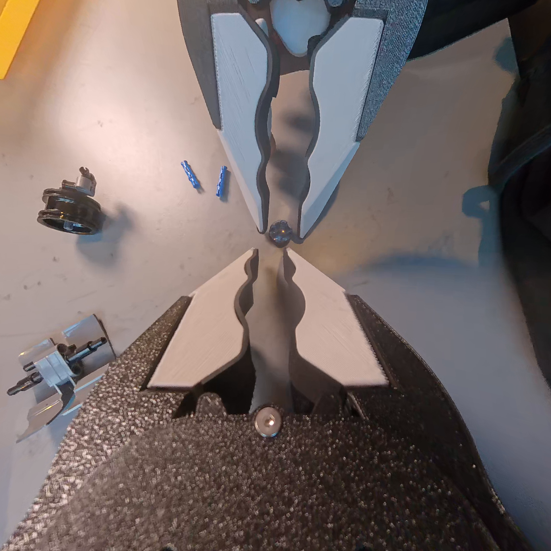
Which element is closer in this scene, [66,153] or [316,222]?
[316,222]

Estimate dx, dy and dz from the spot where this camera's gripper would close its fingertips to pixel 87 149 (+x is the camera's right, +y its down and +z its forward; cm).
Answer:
(-15.3, -8.8, 3.5)

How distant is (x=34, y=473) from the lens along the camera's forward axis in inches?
5.64

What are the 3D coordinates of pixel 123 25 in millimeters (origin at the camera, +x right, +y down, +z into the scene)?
(-138, -227, 210)

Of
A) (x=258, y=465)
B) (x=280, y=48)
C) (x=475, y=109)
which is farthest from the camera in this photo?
(x=475, y=109)

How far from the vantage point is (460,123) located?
6.87 inches

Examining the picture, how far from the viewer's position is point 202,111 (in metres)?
0.189

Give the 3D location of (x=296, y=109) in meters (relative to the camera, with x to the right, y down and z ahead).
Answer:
(0.017, -0.133, 0.185)

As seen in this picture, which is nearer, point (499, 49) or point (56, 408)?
point (56, 408)

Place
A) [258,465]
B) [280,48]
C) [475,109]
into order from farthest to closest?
[475,109]
[280,48]
[258,465]

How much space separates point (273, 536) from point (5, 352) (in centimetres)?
22.2

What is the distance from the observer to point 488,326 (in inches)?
5.78

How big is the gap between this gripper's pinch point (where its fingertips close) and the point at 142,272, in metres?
0.097

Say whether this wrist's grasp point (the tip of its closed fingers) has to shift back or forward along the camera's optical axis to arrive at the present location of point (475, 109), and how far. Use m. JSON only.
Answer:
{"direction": "forward", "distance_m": 0.024}

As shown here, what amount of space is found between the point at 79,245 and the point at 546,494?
13.05 inches

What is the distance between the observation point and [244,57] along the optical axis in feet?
0.327

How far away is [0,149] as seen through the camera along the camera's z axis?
0.191 metres

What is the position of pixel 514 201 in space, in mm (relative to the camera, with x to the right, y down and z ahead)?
(155, -48, 150)

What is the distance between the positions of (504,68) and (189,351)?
0.979 ft

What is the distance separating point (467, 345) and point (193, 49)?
0.710 ft

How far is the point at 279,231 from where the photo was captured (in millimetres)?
161

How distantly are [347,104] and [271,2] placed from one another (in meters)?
0.056

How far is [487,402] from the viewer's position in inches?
5.46

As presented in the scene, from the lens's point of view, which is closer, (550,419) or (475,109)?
(550,419)

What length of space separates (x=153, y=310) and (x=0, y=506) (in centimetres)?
14.4

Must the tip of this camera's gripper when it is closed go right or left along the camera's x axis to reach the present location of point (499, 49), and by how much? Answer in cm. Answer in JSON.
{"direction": "right", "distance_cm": 17.9}

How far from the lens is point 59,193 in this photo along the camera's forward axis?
0.147 meters
